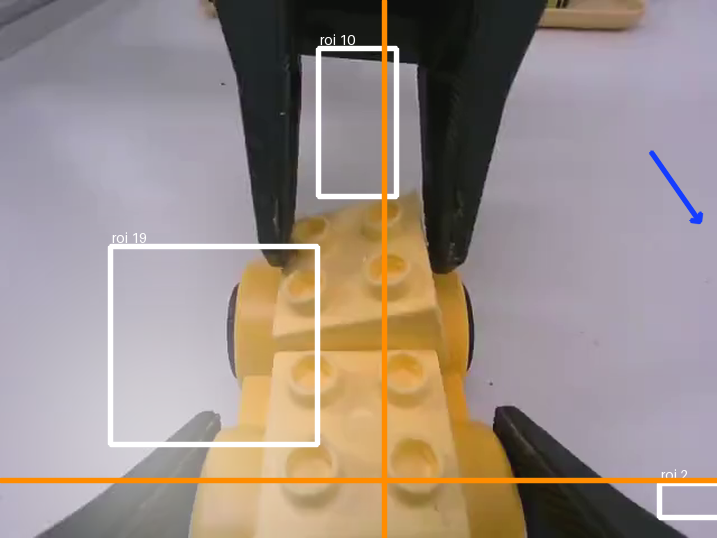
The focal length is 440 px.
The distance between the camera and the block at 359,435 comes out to 7.3 cm.
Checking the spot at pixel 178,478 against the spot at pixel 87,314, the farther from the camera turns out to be the spot at pixel 87,314.
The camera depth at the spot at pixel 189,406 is 12.1 cm.
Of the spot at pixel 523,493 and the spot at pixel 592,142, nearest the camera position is the spot at pixel 523,493.
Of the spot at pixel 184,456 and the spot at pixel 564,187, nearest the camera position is the spot at pixel 184,456.
